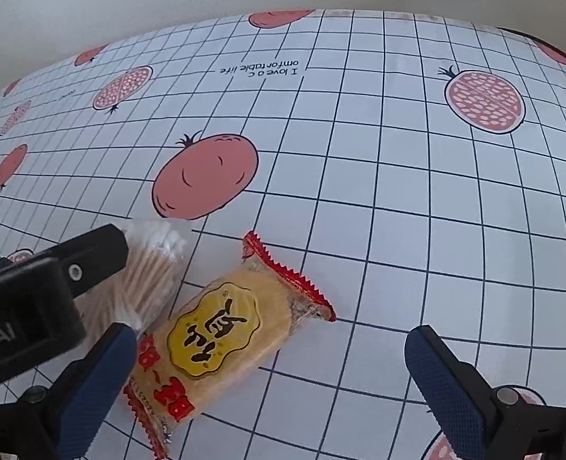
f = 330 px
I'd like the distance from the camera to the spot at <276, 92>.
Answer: 214 millimetres
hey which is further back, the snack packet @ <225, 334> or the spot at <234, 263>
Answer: the spot at <234, 263>
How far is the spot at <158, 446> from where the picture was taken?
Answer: 108 millimetres
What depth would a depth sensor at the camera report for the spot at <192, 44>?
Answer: 283 millimetres
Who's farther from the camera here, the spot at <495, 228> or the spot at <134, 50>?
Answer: the spot at <134, 50>
